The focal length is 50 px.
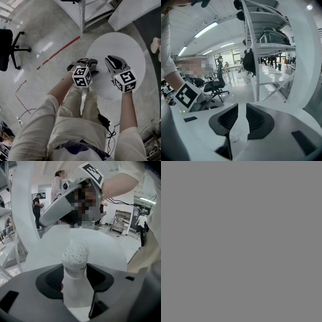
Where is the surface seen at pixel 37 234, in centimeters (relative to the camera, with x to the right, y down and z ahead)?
(-60.0, -10.0, 50.1)

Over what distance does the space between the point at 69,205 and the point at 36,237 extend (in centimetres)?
69.2

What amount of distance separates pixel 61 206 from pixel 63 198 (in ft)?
0.046

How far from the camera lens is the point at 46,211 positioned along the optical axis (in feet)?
0.197

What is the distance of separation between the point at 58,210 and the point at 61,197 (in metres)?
0.024

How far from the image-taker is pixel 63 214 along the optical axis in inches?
3.03

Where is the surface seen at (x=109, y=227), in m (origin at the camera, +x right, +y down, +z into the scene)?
(1.660, -0.781, 2.467)

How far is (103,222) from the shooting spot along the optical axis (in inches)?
106.05

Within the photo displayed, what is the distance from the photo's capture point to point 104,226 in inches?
94.54

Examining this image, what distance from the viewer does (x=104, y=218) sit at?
2575mm

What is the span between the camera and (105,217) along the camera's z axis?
2.582 m

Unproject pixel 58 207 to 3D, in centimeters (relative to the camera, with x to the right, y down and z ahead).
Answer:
(-3.6, -5.9, 6.4)

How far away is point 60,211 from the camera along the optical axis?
2.78 inches

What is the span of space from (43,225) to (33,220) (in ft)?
2.159

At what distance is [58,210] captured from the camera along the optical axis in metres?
0.068

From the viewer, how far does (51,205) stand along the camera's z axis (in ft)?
0.194
